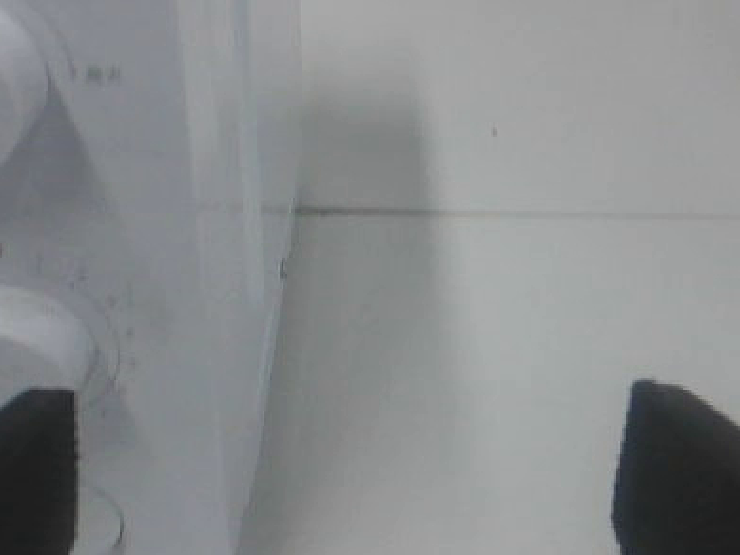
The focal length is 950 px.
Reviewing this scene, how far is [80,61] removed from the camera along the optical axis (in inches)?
7.47

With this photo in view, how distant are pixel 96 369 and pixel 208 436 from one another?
35 millimetres

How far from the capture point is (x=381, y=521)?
33.0 centimetres

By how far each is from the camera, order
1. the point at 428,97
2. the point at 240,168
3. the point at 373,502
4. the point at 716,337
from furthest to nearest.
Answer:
the point at 428,97 > the point at 716,337 > the point at 373,502 > the point at 240,168

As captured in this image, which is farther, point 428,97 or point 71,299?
point 428,97

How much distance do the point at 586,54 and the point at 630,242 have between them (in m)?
0.249

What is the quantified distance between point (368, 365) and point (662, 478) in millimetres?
292

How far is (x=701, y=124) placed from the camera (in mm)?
594

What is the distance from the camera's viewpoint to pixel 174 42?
18.9cm

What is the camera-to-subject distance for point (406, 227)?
1.616ft

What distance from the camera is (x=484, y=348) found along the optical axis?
414 millimetres

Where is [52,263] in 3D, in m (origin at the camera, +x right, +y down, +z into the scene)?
(-0.073, -0.003, 0.217)

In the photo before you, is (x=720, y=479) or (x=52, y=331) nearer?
(x=720, y=479)

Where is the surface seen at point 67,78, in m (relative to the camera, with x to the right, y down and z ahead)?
(-0.062, -0.041, 0.192)

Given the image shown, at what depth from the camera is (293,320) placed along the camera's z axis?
420 mm

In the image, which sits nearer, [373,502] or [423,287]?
[373,502]

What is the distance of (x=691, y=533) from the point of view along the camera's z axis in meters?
0.104

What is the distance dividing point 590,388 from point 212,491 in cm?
18.8

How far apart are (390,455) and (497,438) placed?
42 mm

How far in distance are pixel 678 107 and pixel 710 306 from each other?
21.1cm

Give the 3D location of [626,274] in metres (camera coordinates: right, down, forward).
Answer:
(0.125, -0.002, 0.468)

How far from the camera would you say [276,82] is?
0.363 meters

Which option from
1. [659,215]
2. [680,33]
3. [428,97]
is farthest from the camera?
[680,33]
